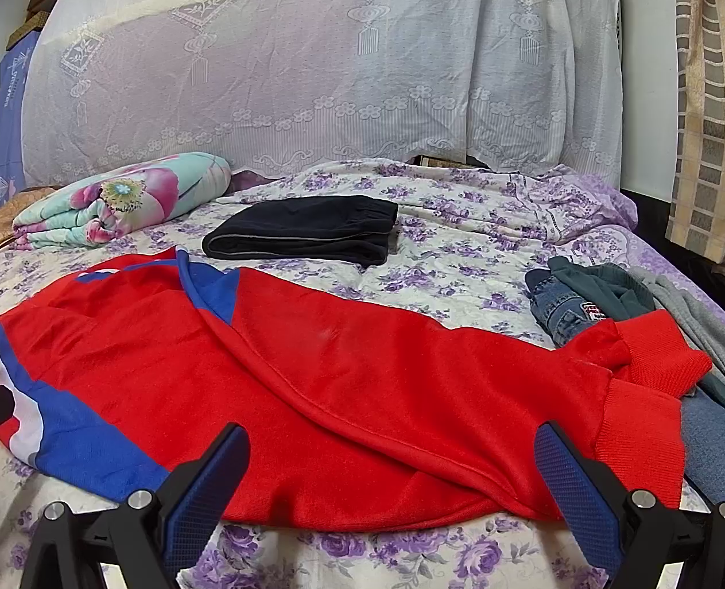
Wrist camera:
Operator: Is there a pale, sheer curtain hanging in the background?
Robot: Yes, a pale, sheer curtain hangs across the back.
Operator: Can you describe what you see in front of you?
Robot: A red garment with blue and white panels is spread out between my gripper's jaws on a purple-flowered sheet, with folded clothes and a rolled floral blanket around it.
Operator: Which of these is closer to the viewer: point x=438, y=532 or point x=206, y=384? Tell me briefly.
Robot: Looks like point x=438, y=532.
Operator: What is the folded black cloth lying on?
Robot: A floral-patterned sheet
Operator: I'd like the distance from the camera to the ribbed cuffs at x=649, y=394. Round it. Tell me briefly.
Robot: Roughly 5in from the viewpoint.
